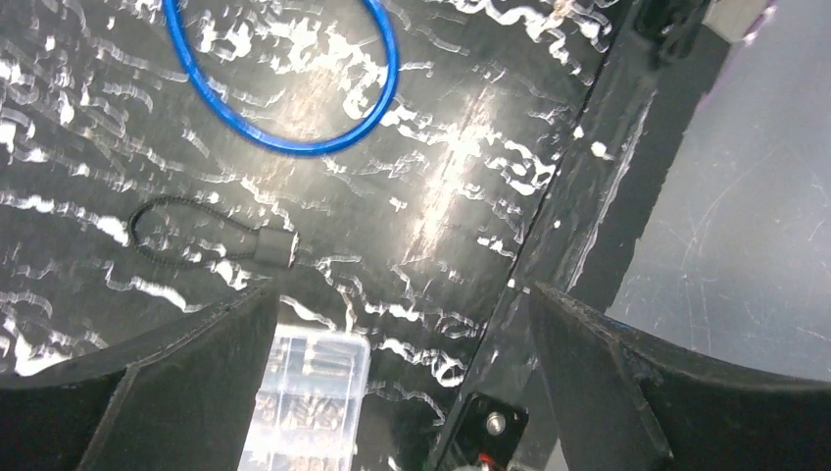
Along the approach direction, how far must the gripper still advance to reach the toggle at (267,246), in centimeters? 15.2 cm.
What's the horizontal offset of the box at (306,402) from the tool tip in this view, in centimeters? Left: 8.3 cm.
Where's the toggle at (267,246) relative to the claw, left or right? Left.
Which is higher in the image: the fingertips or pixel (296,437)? The fingertips.
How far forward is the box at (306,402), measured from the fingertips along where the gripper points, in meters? 0.040 m.
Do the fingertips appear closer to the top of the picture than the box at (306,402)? Yes.
